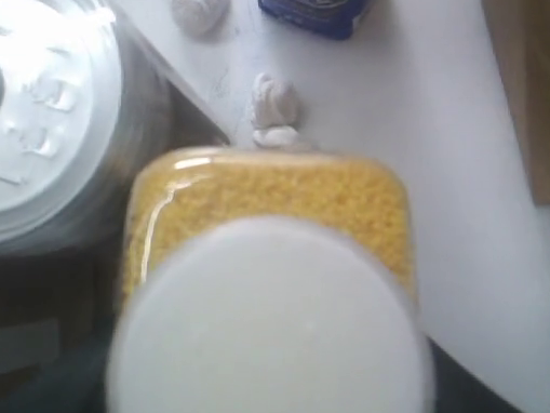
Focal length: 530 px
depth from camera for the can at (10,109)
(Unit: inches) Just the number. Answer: 5.0
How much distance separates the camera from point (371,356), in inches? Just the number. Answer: 2.8
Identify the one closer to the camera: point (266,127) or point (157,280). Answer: point (157,280)
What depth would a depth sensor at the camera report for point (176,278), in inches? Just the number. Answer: 2.9
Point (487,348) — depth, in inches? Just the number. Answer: 8.5
